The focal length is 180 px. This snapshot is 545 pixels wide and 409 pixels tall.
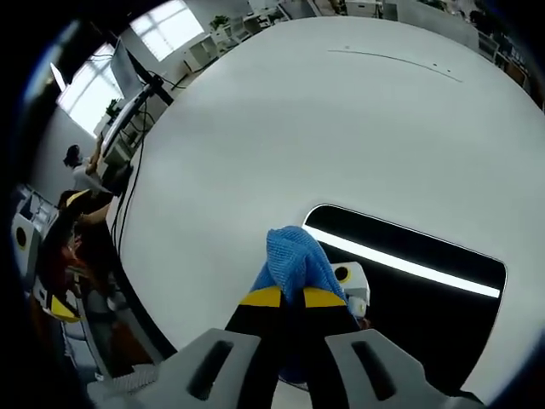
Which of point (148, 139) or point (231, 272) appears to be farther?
point (148, 139)

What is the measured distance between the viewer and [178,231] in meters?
0.195

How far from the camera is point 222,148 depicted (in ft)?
0.727

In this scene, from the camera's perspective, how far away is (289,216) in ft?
0.527

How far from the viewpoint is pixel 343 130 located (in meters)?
0.177

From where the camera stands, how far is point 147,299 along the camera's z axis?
17.8 cm

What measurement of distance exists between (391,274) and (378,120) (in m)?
0.166

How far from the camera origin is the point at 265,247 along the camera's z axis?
6.18 inches

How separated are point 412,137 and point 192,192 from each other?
27.5 centimetres

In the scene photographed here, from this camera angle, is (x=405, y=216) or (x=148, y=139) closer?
(x=405, y=216)

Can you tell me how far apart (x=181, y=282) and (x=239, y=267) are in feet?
0.270

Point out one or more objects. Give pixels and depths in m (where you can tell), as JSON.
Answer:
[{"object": "white tabletop", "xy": [298, 127], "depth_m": 0.197}, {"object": "blue cloth", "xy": [296, 263], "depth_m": 0.093}, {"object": "mirror", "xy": [426, 293]}]

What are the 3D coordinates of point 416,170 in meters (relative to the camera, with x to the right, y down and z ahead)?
(0.133, -0.036, 0.138)

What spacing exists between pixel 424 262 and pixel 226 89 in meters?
0.431

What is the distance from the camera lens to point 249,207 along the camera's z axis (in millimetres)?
176

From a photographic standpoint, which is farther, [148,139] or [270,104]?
[148,139]

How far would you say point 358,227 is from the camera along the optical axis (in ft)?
0.445

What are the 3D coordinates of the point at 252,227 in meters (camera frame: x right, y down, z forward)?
(-0.028, 0.020, 0.167)
